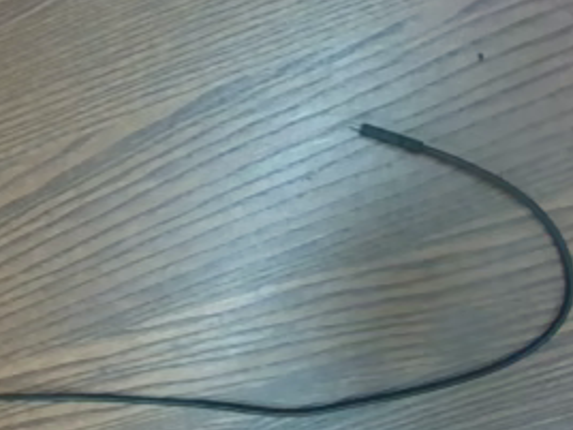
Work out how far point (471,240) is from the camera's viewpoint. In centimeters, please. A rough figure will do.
40 cm
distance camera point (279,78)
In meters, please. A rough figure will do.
0.40 m
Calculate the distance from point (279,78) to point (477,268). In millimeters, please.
154 mm
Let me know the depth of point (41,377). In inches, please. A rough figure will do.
16 in
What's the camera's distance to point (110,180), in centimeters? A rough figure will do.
41 cm
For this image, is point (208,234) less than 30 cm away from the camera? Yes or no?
No
